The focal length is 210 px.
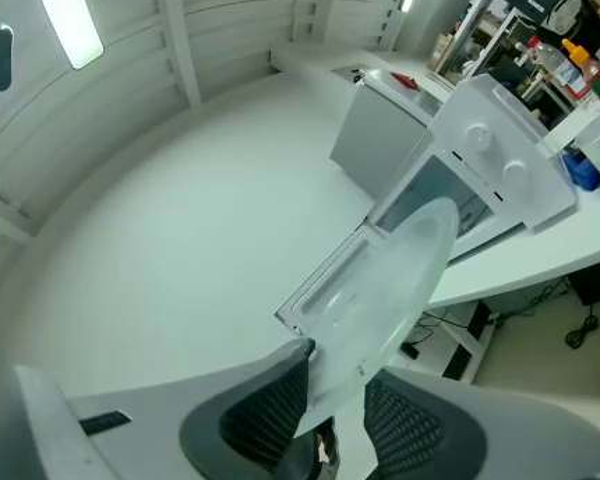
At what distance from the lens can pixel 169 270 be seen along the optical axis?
3.491 feet

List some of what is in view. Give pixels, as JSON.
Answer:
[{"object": "plate", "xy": [387, 279]}]

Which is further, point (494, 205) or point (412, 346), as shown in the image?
point (412, 346)

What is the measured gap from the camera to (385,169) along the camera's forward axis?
41.07 inches

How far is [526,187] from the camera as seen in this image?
0.646 feet

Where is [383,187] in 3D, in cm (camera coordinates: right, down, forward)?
(45.9, -30.3, 111.9)

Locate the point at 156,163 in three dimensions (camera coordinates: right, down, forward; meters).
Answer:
(-1.019, -0.536, 1.374)

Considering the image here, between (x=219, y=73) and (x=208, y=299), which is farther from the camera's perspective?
(x=219, y=73)

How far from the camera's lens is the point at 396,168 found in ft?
3.254

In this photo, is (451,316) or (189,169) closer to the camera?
(451,316)

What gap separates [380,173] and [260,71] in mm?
1906

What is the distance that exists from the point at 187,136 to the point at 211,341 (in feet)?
4.716

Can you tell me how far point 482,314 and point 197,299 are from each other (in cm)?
165.1

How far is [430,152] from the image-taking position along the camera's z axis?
0.329 metres

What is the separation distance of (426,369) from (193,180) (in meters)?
1.768

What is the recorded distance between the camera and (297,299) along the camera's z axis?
49.8cm

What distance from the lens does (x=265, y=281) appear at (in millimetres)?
1057

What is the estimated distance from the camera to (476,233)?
0.338 m
